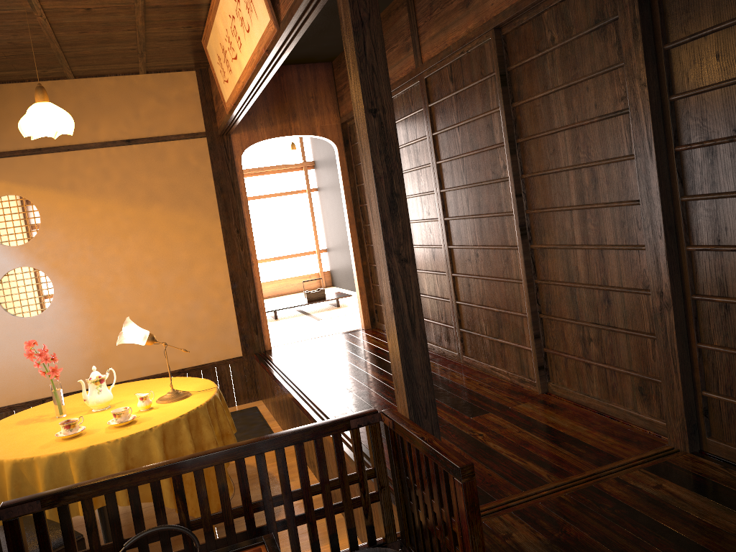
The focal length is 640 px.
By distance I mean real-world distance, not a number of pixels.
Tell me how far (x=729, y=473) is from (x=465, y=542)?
1321 millimetres

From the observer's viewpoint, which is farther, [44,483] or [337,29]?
[337,29]

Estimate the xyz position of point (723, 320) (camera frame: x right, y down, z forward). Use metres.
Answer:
(1.32, 0.23, 2.37)

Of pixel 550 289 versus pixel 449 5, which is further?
pixel 449 5

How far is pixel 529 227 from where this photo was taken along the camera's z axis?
11.4 ft

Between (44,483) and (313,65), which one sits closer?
(44,483)

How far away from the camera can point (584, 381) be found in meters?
3.24

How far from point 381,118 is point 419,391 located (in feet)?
3.03

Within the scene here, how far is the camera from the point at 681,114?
2.40 meters

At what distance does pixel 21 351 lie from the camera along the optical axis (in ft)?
17.2

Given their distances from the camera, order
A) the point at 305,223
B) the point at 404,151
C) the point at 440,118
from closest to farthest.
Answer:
the point at 440,118 < the point at 404,151 < the point at 305,223

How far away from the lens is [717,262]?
2.36 m

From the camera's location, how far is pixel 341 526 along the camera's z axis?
3.28 metres

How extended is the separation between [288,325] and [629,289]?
15.9 feet

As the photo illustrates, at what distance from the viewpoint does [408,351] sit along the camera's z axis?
2.14 meters

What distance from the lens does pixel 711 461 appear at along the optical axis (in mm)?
2447

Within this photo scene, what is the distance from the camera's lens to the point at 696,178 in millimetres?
2385

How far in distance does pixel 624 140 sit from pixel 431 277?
2.22m

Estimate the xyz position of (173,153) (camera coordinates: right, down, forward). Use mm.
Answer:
(-1710, -916, 5604)

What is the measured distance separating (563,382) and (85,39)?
3.85m

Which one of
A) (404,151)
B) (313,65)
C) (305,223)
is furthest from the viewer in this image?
(305,223)

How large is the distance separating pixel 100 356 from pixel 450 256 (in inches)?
125

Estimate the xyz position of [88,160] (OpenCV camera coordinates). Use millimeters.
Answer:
(-2359, -819, 5383)
